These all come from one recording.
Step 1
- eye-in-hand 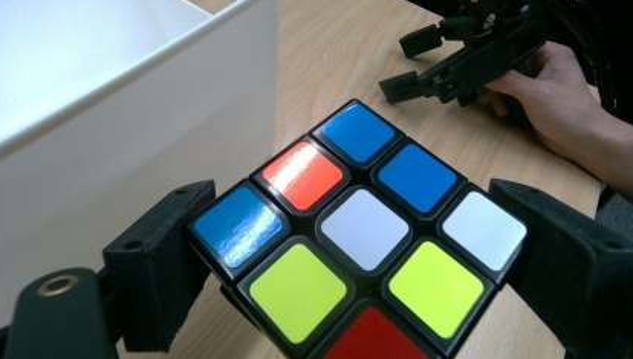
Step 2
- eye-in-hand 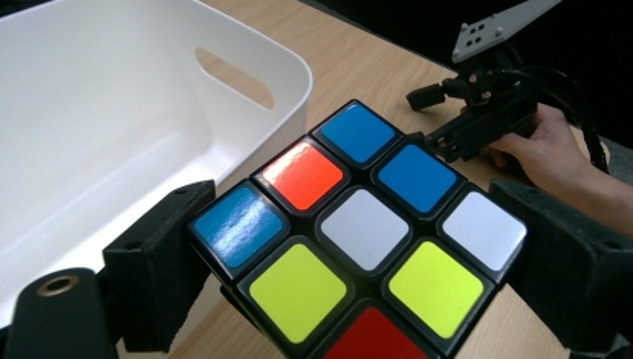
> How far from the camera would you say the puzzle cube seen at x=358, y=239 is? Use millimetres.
73 millimeters
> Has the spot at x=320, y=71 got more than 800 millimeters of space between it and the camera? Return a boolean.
false
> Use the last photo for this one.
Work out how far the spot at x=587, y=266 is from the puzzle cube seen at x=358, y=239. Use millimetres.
44 millimeters
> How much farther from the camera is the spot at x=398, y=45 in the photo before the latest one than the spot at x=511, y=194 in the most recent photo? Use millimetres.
297 millimeters
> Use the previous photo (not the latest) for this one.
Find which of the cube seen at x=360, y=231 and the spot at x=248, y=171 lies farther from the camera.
the spot at x=248, y=171
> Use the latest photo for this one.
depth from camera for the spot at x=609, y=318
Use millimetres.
64 millimeters
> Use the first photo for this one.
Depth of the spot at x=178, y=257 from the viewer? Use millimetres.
74 millimeters
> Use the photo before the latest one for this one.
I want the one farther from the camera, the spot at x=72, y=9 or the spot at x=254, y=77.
the spot at x=72, y=9
